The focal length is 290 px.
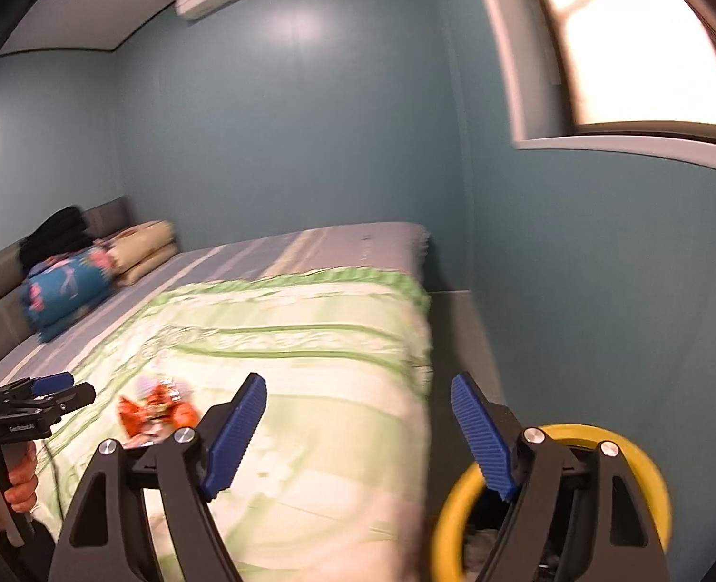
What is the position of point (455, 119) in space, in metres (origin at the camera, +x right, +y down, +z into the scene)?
(0.520, -0.928, 1.318)

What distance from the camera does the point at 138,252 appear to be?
59.74 inches

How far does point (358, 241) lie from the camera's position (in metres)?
1.30

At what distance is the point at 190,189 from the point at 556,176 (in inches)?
83.53

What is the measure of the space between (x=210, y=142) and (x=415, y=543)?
2.14 meters

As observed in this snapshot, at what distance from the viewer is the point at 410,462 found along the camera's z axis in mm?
341

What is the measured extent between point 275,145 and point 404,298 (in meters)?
1.36

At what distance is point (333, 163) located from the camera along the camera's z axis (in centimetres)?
156.0

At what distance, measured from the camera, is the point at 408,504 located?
28.2cm

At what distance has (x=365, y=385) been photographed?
0.43 metres

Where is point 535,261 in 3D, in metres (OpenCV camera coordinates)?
(0.462, -0.079, 0.658)

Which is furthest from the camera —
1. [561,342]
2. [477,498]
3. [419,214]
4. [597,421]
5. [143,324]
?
[419,214]

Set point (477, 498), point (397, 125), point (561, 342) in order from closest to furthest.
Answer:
point (477, 498) → point (561, 342) → point (397, 125)

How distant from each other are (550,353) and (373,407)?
467 mm

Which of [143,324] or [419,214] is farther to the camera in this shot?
[419,214]

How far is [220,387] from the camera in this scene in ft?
1.59

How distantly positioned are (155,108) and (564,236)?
2567 mm

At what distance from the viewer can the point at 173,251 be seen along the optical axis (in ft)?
6.26

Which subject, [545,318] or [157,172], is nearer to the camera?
[545,318]

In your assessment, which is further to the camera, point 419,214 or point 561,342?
point 419,214

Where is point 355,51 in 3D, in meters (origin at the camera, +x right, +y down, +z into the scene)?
(-0.020, -1.344, 1.231)

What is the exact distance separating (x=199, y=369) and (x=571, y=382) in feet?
2.54

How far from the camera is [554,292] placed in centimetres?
55.4
